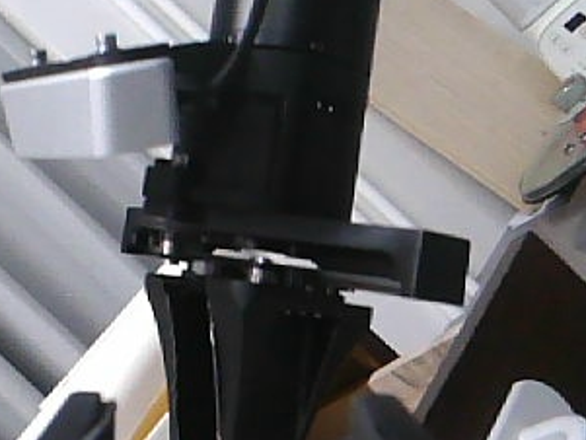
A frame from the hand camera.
In this image, the depth of the point at x=402, y=236 is roughly 0.261 meters.
The point at x=454, y=106 sits 1.398 meters from the camera.
Measured point to point, the point at x=402, y=236 and the point at x=421, y=205 are 1.034 meters apart.
Of the point at x=503, y=283 and the point at x=421, y=205, the one nearer the lens is the point at x=503, y=283.
